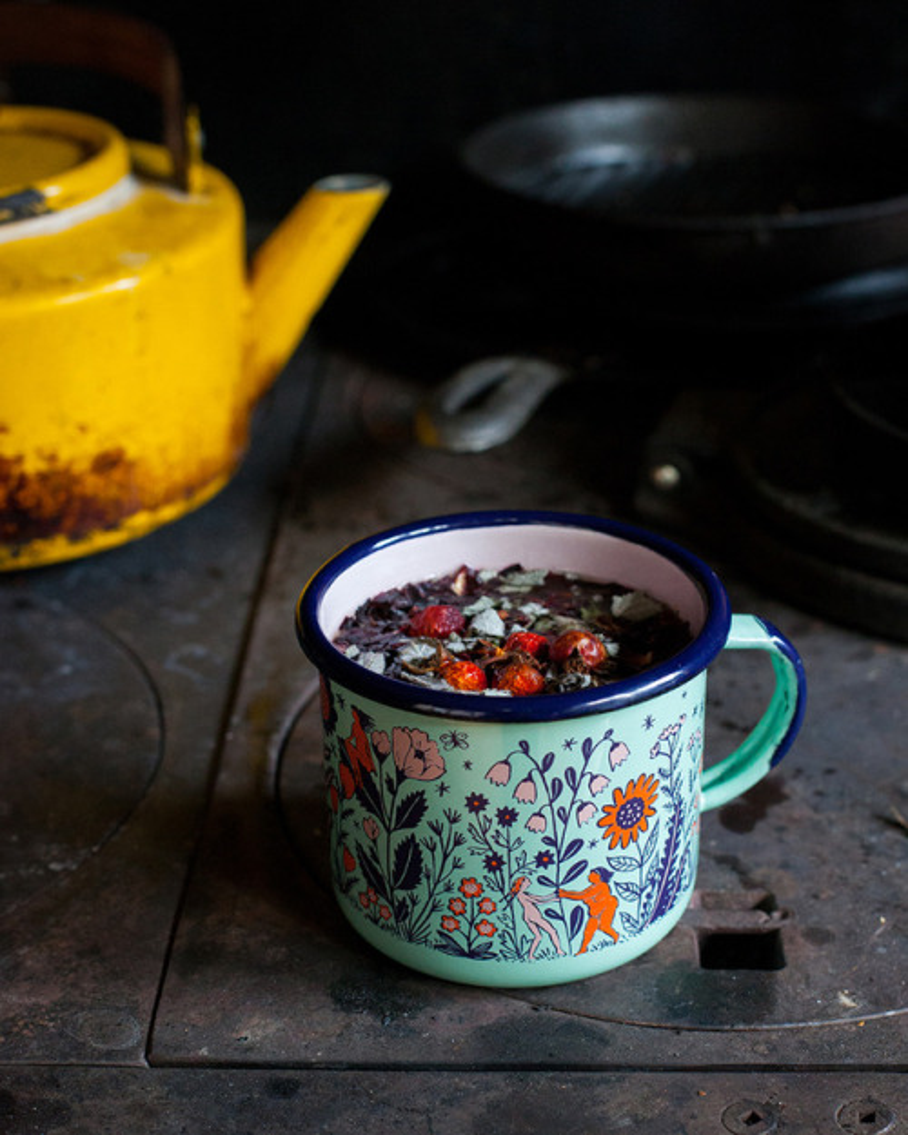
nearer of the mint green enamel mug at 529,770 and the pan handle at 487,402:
mint green enamel mug
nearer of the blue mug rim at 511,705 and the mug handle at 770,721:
blue mug rim
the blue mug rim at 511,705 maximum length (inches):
3.4
